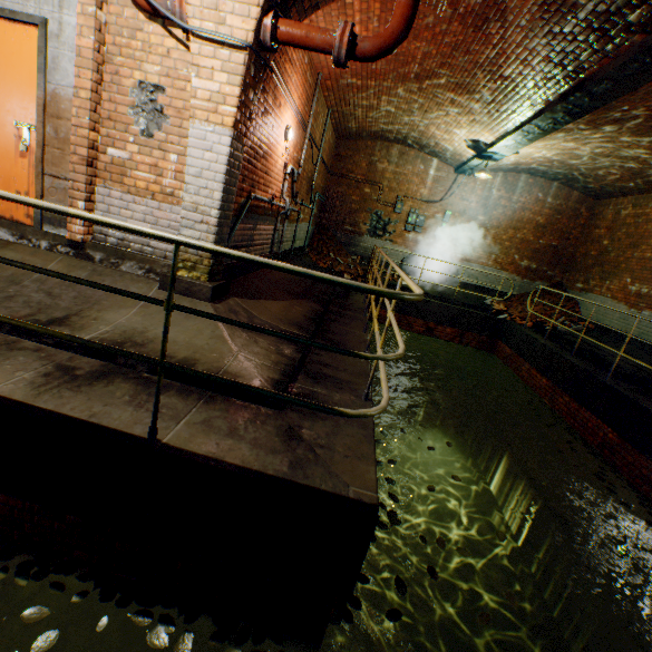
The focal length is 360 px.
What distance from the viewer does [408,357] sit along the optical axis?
1235 cm

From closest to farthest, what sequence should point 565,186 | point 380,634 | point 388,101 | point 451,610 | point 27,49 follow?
point 27,49 < point 380,634 < point 451,610 < point 388,101 < point 565,186

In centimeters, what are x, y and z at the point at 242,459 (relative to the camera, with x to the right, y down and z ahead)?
(-55, 88, 233)

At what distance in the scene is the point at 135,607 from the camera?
8.77 ft

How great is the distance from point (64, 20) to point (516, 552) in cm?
1161

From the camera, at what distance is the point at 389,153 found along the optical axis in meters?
12.8

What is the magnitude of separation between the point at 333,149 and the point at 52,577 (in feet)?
43.9

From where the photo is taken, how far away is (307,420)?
298cm

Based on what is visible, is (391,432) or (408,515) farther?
(391,432)

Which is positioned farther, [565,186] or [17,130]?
[565,186]

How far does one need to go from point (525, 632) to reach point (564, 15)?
9.72m

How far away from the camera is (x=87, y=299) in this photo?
12.4 feet

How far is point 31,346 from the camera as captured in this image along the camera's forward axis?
3.01 metres

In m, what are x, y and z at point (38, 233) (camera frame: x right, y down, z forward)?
(-3.52, -1.13, 4.25)

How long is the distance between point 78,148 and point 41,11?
1.37 meters

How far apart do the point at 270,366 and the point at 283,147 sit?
465cm

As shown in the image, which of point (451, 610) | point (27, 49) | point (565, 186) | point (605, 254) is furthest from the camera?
point (565, 186)

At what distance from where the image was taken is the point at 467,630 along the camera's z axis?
22.4 ft

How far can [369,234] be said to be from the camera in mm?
13605

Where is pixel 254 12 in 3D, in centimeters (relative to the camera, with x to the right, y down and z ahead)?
(-66, -289, 325)

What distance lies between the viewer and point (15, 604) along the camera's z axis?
2803 millimetres

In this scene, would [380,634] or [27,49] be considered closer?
[27,49]

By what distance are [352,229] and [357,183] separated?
164 cm
